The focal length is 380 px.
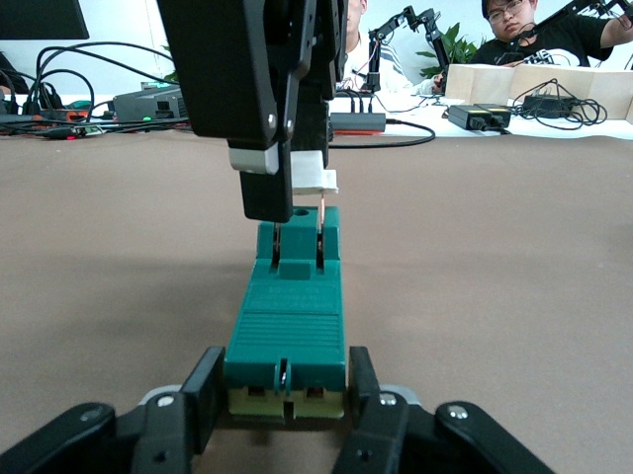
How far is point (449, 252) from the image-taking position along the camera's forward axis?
26.2 centimetres

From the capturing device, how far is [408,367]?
16.8 centimetres

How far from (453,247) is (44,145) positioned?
60.4 cm

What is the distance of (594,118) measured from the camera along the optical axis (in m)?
0.743

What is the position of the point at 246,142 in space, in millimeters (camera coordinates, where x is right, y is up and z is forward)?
(-27, 37, 144)

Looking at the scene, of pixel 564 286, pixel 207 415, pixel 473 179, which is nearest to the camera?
pixel 207 415

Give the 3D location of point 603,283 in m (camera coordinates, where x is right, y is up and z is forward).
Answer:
(0.169, -0.025, 0.225)

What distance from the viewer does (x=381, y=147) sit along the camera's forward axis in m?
0.532

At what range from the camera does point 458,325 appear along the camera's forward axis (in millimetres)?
193

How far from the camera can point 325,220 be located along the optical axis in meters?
0.195

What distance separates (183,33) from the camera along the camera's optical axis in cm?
12.3

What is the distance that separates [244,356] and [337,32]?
0.532 feet

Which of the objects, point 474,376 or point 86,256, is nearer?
point 474,376

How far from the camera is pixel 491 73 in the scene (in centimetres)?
92.2

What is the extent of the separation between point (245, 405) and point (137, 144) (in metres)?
0.525

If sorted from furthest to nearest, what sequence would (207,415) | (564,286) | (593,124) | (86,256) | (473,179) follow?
(593,124) → (473,179) → (86,256) → (564,286) → (207,415)

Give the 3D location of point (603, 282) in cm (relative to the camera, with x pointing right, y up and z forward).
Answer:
(16.9, -2.5, 22.6)

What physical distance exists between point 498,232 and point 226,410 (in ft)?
0.768

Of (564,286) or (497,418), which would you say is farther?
(564,286)

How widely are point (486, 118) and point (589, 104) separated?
24.9 centimetres

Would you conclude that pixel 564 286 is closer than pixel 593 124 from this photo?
Yes

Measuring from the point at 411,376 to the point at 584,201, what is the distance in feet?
0.941

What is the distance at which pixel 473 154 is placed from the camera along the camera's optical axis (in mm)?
495
